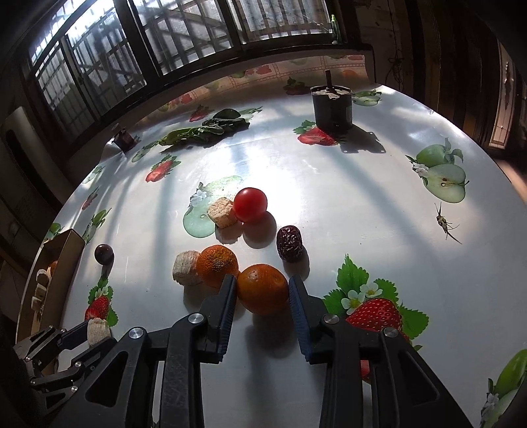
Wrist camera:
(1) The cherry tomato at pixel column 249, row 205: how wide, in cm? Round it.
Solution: 3cm
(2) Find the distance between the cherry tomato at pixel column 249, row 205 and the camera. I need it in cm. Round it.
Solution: 17cm
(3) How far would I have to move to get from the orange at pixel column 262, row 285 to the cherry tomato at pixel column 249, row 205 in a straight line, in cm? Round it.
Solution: 8cm
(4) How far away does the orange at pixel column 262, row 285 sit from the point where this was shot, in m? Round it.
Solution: 0.11m
